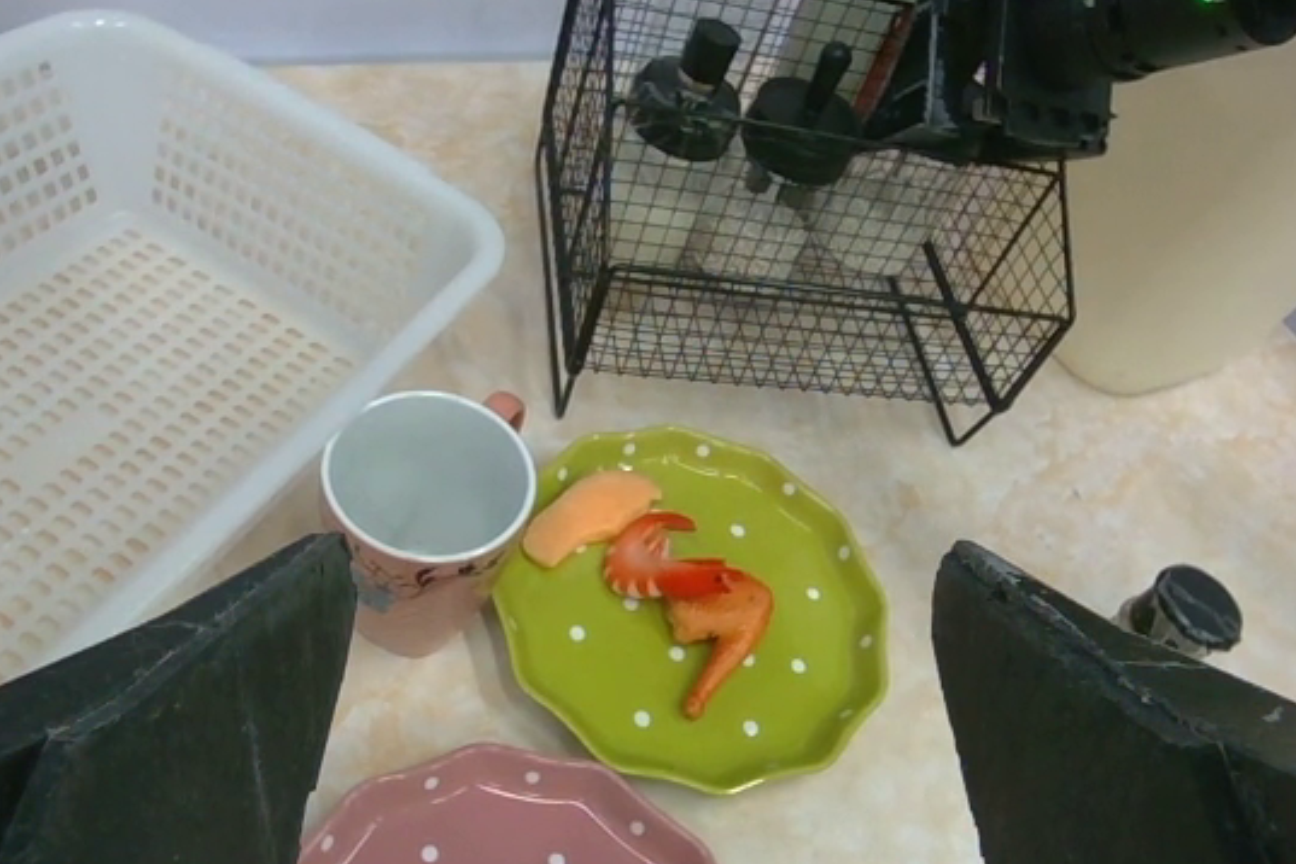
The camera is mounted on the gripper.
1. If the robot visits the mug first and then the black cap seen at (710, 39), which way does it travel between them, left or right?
Right
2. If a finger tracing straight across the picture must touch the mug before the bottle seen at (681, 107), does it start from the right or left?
Left
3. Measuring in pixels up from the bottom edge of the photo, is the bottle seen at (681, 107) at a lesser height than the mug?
No
